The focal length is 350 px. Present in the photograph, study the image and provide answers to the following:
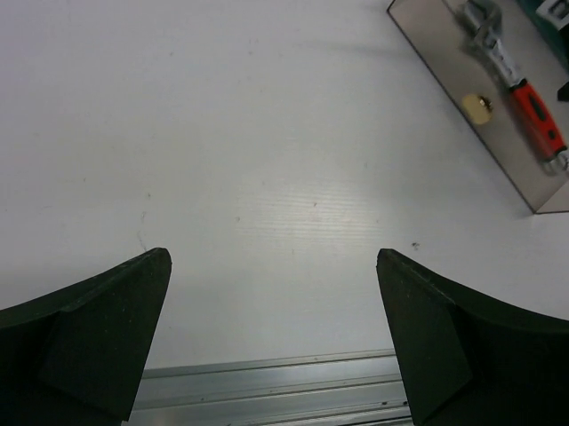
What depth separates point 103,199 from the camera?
13.23 inches

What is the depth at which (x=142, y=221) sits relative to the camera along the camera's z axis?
0.34 m

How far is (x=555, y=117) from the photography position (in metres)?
0.46

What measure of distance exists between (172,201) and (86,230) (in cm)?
8.4

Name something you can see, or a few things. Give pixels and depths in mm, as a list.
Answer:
- bare white bench (223,134): 367 mm

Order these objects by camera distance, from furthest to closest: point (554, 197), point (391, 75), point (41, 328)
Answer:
1. point (554, 197)
2. point (391, 75)
3. point (41, 328)

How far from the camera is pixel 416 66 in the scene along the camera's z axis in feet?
1.40

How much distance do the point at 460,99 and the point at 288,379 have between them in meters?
0.39

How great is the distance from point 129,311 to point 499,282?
441mm

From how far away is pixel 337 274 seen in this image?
0.38 meters

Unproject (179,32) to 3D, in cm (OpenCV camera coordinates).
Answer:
(-11.5, -19.8, 36.7)

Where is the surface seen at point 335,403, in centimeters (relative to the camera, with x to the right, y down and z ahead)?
(5.2, 19.8, 36.7)

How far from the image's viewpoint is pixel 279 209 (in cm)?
37.2

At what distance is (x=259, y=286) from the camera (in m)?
0.36

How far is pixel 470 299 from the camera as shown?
0.291 feet

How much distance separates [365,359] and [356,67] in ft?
1.09

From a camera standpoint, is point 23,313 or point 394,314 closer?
point 23,313

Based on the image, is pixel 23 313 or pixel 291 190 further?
pixel 291 190
